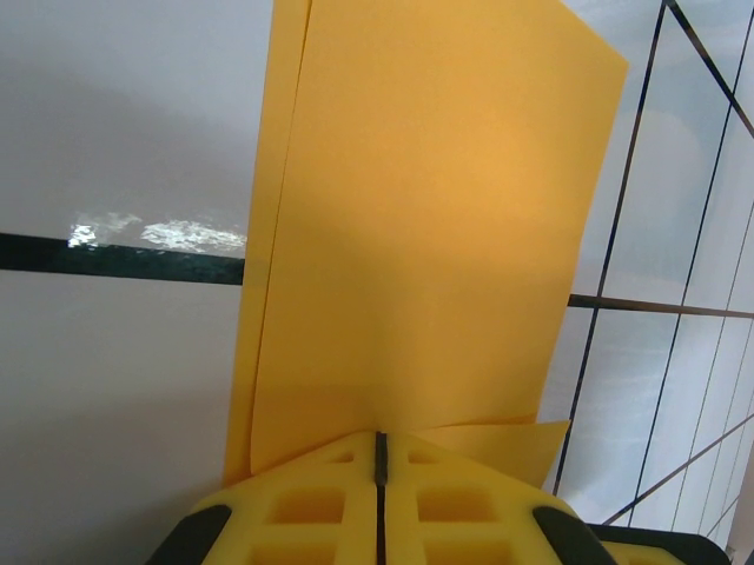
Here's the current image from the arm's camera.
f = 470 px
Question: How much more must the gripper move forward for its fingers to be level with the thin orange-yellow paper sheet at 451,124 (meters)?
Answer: 0.03 m

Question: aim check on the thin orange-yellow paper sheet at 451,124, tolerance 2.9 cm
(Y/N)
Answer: N

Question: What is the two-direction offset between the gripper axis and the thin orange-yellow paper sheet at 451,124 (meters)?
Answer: right by 0.01 m, then up by 0.06 m

